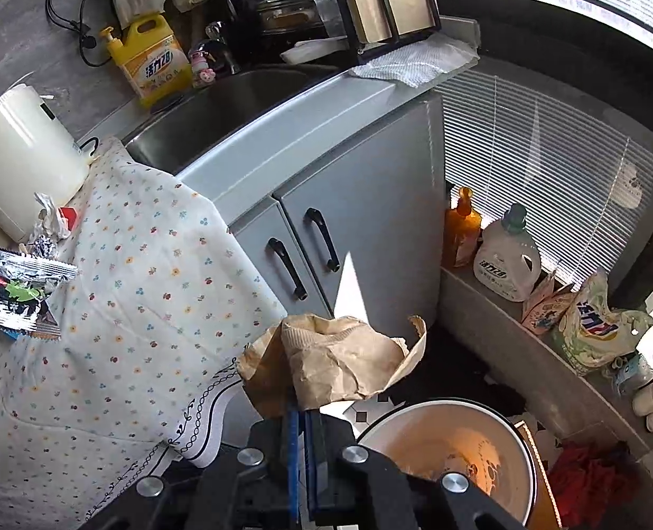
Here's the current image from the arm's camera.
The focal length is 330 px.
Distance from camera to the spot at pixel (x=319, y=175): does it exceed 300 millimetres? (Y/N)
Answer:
Y
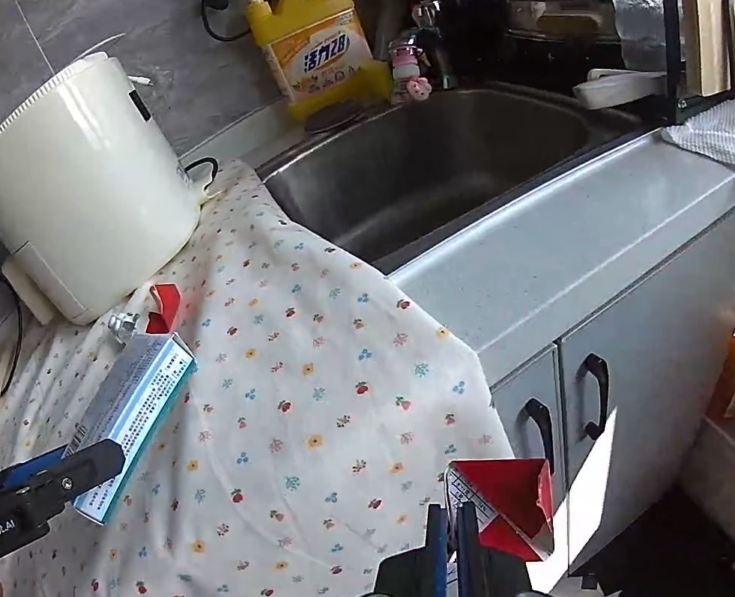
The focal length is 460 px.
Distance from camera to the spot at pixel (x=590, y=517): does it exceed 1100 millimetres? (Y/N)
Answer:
N
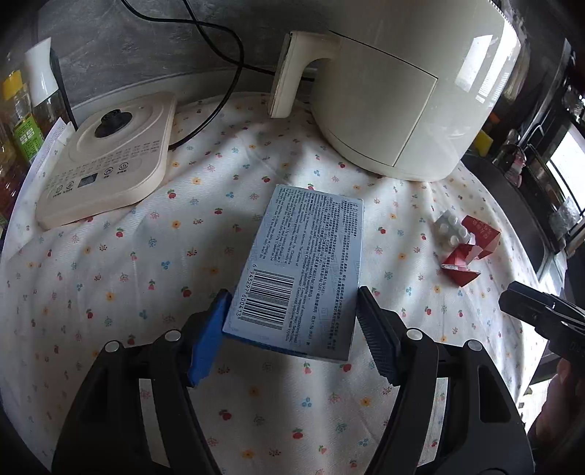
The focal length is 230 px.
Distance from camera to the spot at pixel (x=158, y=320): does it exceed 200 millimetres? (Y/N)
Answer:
N
